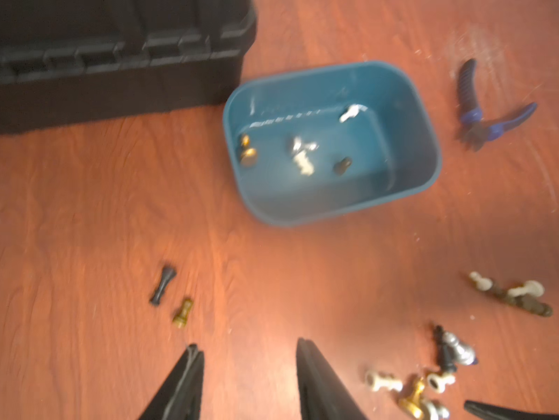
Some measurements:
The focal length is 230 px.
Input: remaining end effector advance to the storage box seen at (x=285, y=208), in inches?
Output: About 8.5 in
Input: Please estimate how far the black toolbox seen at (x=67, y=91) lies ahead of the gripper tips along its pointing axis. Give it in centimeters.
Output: About 21.7 cm
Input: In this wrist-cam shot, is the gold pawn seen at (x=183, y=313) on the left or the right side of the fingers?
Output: Left
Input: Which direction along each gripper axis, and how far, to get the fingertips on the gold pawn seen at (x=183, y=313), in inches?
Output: Left: 3.2 in, down: 5.1 in and forward: 5.1 in
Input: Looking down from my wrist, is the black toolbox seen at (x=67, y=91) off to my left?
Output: Yes
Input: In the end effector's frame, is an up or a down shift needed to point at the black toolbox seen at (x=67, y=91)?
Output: Up
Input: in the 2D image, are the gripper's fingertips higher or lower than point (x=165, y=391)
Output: Higher
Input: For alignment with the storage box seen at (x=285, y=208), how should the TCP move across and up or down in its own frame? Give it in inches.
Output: Right: 1.7 in and down: 1.9 in
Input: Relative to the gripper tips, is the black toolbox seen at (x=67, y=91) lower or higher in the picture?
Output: Higher
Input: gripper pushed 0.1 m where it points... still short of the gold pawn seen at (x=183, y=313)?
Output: Yes
